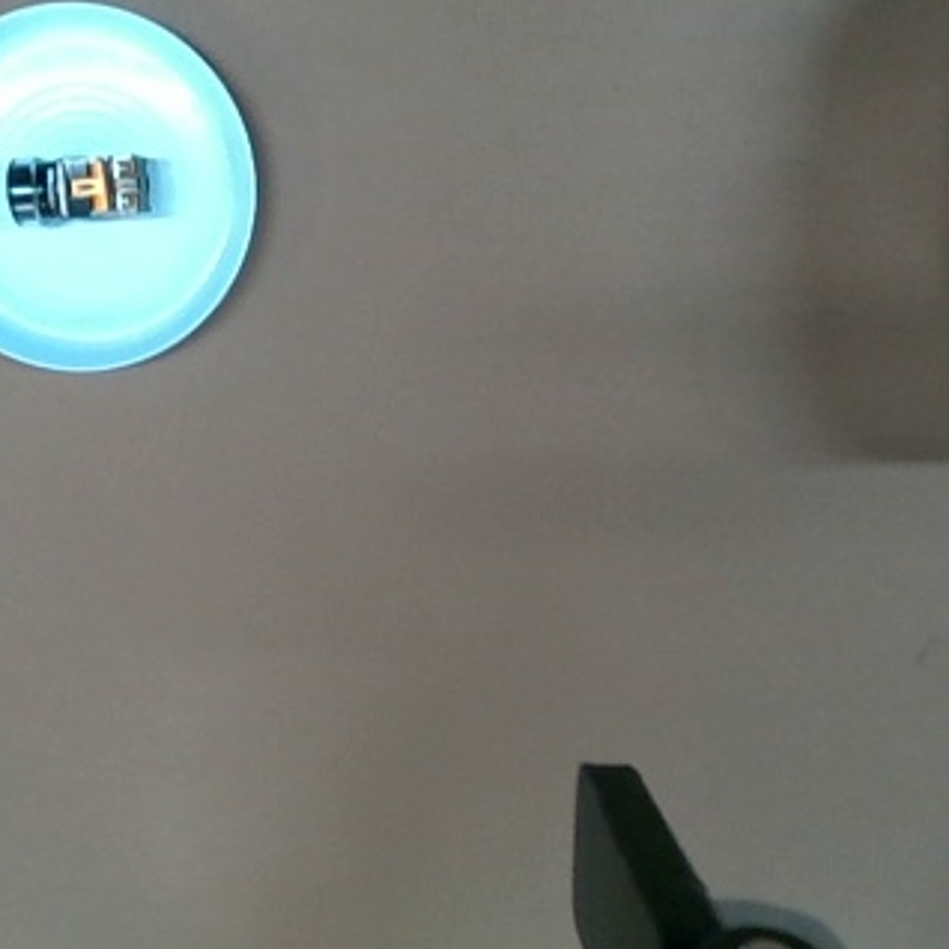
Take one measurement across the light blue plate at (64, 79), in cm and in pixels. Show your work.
Physical size ≈ 18.6 cm
Opposite edges: (76, 4), (76, 371)
Apparent size = 371 − 4 = 367 px
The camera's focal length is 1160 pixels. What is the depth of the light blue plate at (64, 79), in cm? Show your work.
Depth = focal length × physical size ÷ apparent size = 1160 × 18.6 ÷ 367 = 58.8 cm
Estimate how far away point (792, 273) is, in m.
0.602
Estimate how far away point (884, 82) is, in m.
0.583
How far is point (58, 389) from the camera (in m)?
0.626
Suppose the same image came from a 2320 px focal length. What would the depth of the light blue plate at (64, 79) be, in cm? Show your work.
Depth = focal length × physical size ÷ apparent size = 2320 × 18.6 ÷ 367 = 117.6 cm
